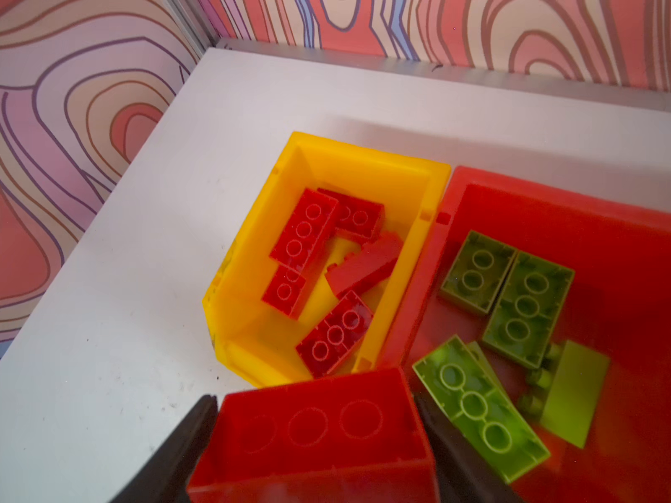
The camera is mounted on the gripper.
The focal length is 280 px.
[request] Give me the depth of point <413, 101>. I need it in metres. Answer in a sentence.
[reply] Measured from the camera, point <413, 101> is 0.302 m away.
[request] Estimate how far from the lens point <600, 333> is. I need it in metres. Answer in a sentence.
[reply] The estimated depth of point <600, 333> from the camera is 0.193 m.
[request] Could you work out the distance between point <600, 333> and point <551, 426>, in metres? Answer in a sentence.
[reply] A straight line from point <600, 333> to point <551, 426> would be 0.068 m long.
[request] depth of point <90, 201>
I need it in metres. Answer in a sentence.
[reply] Point <90, 201> has a depth from the camera of 0.413 m.
